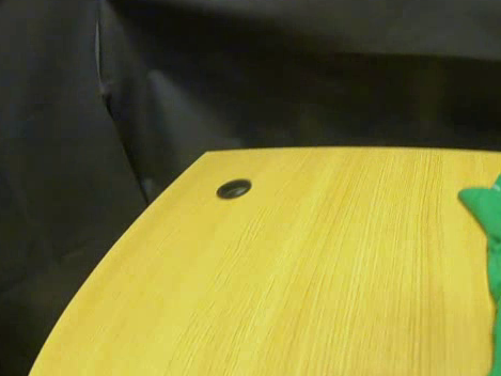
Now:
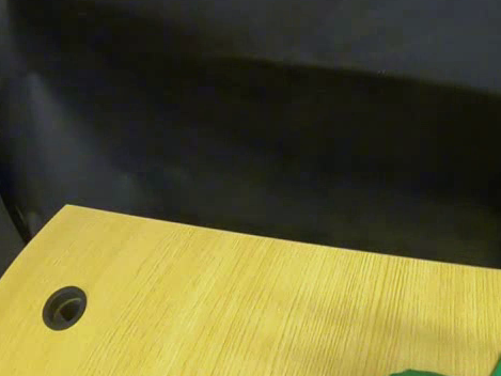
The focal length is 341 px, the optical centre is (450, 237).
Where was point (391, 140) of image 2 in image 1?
[429, 86]
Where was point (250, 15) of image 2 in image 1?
[356, 31]
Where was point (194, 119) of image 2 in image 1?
[321, 83]
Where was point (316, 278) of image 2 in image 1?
[396, 159]
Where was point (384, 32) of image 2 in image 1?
[421, 38]
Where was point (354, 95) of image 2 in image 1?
[410, 66]
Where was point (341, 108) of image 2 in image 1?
[405, 73]
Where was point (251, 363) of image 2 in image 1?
[368, 189]
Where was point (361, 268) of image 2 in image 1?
[419, 154]
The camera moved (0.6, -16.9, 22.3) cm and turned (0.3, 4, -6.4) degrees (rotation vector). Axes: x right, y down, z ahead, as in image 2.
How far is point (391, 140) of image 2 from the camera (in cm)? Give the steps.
In image 1: (429, 86)
Lens distortion: too large to triangulate
Depth by eye ≈ 21.3 cm
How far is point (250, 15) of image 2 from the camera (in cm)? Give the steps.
In image 1: (356, 31)
Lens distortion: too large to triangulate
Depth by eye ≈ 13.9 cm
